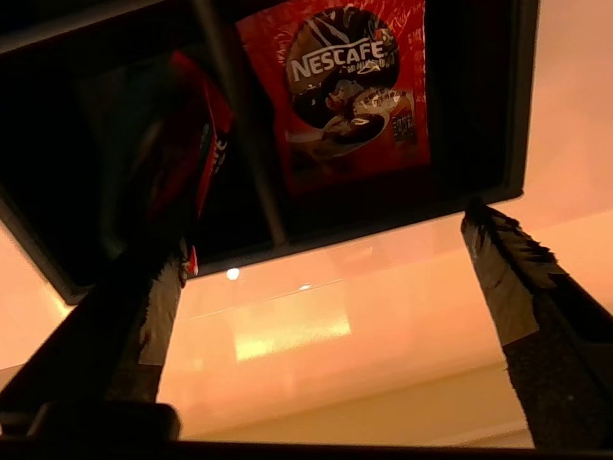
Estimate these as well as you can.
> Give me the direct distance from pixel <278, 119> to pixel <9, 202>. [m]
Around 0.097 meters.
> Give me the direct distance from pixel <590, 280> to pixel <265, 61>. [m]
Around 0.315 meters.
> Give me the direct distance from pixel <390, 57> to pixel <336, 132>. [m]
Around 0.034 meters.
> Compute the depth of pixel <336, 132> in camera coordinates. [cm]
Close to 16.9 centimeters.
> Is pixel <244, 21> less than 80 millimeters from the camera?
No.
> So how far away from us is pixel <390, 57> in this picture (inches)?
It's 6.2 inches away.
